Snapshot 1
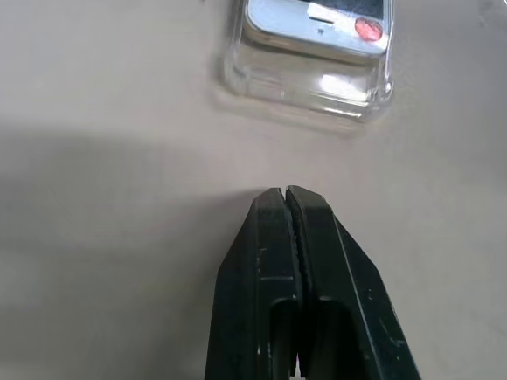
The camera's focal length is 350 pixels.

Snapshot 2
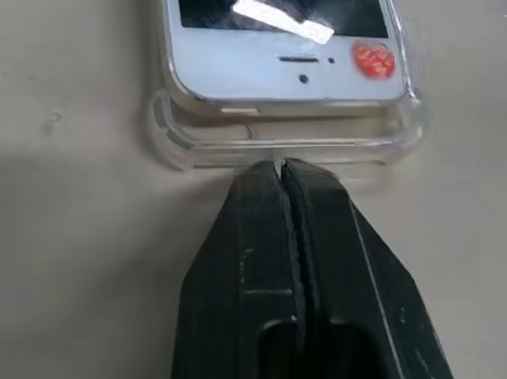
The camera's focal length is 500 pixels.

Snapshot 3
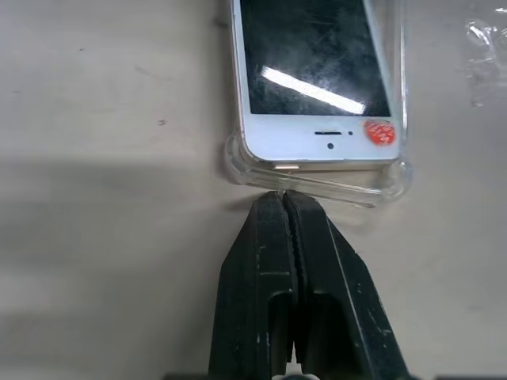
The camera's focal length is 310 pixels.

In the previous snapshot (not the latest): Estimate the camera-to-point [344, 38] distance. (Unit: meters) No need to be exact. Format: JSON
{"result_m": 0.11}

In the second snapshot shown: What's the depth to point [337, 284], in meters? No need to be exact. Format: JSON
{"result_m": 0.06}

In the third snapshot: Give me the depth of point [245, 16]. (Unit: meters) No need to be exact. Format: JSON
{"result_m": 0.11}

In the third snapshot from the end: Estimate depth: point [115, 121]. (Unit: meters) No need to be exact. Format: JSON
{"result_m": 0.11}

